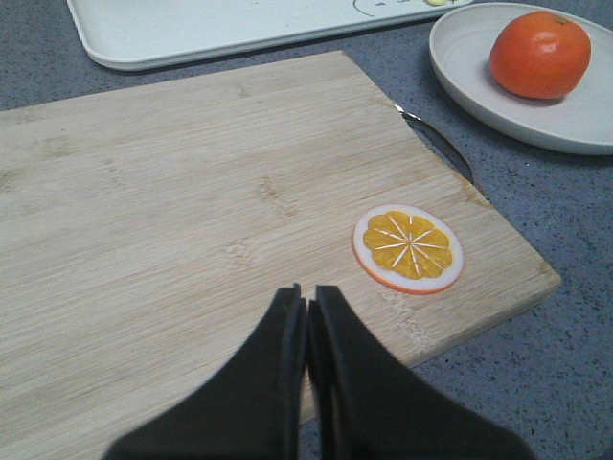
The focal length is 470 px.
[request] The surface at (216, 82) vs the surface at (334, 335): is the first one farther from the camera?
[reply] yes
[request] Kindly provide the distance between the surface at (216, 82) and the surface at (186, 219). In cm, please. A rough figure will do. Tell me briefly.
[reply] About 13 centimetres, straight-line.
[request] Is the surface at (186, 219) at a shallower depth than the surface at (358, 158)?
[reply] yes
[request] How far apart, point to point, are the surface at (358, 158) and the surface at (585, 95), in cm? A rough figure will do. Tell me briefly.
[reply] ~24 centimetres
